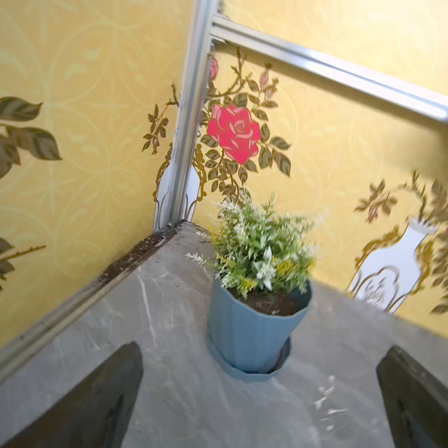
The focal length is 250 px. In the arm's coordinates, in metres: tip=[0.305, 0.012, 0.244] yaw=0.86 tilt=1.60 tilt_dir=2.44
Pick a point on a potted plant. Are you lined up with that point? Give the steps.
Potted plant: at (258, 302)
Spot straight below the gripper: below the image
Gap right in the image ≈ 0.041 m
Gap up in the image ≈ 0.165 m
Image right, in the arm's axes = (cos(yaw), sin(yaw)) = (cos(0.86), sin(0.86)) = (0.652, 0.758)
Image up, in the arm's axes = (-sin(yaw), cos(yaw)) = (-0.758, 0.652)
Move = gap right × image right + gap up × image up = 0.041 × (0.652, 0.758) + 0.165 × (-0.758, 0.652) = (-0.098, 0.139) m
Target = tip + move = (0.305, 0.012) + (-0.098, 0.139) = (0.207, 0.151) m
Distance to move = √((-0.098)² + 0.139²) = 0.170 m
Lined up (within 0.02 m)? 0.170 ≥ 0.02, so no
